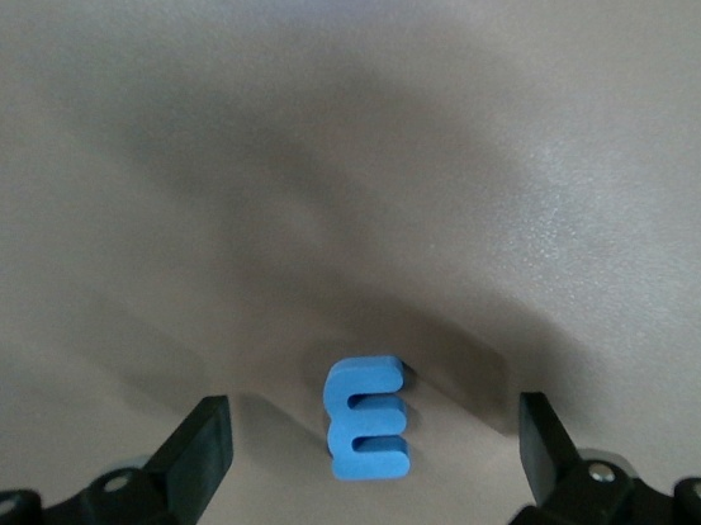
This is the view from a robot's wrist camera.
Question: How far from the tips of my gripper is the smaller blue letter (mm)?
Answer: About 19 mm.

